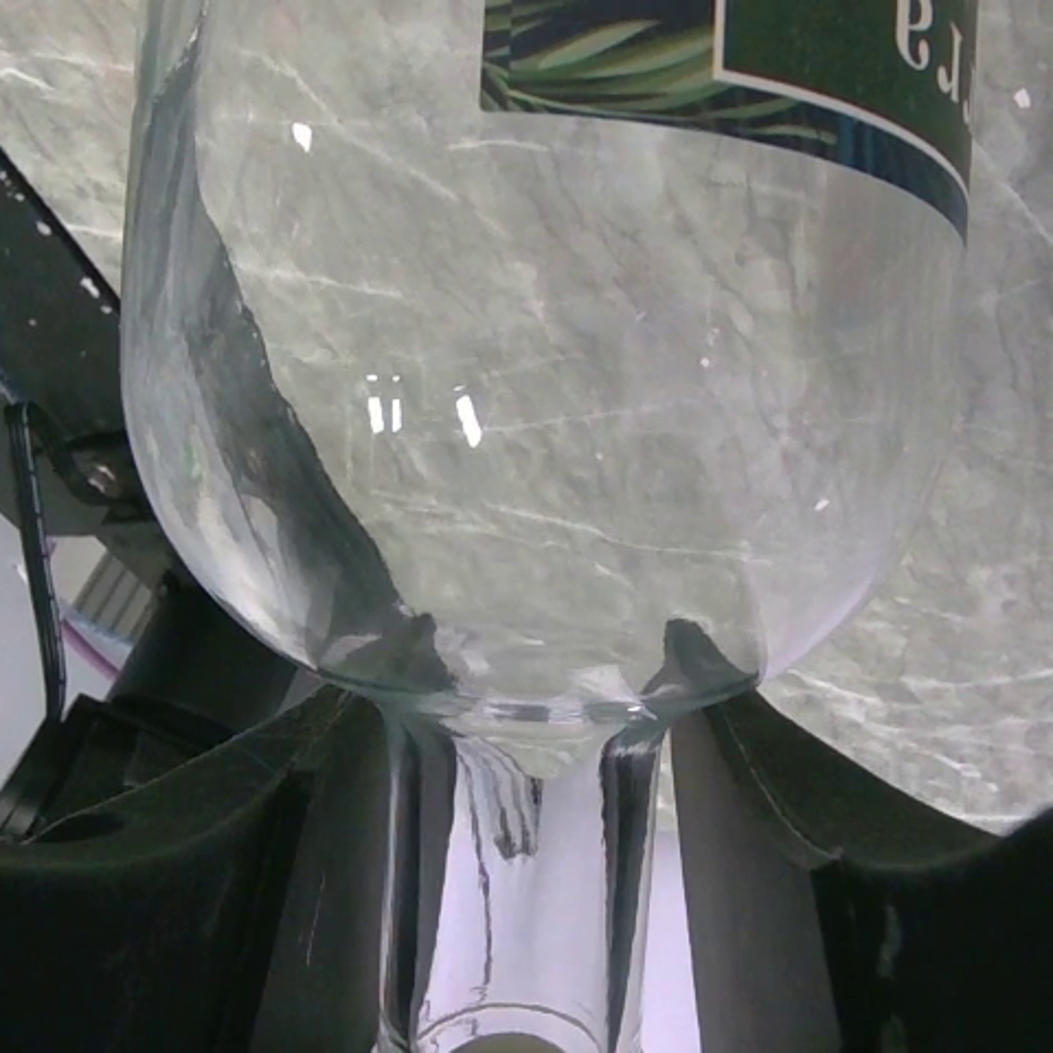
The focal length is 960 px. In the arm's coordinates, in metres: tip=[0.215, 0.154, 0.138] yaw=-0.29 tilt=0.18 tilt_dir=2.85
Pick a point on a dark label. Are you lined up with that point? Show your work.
Dark label: at (828, 77)
Where the gripper would land: (657, 201)
Gap right in the image ~ 0.027 m
Gap up in the image ~ 0.092 m
Image right, in the arm's axes = (cos(yaw), sin(yaw)) = (cos(-0.29), sin(-0.29)) = (0.958, -0.286)
Image up, in the arm's axes = (-sin(yaw), cos(yaw)) = (0.286, 0.958)
Move = gap right * image right + gap up * image up = 0.027 * (0.958, -0.286) + 0.092 * (0.286, 0.958) = (0.052, 0.080) m
New position = tip + move = (0.215, 0.154) + (0.052, 0.080) = (0.267, 0.234) m
Length of the move = sqrt(0.052**2 + 0.080**2) = 0.095 m
Lined up (within 0.02 m)? 0.095 >= 0.02, so no
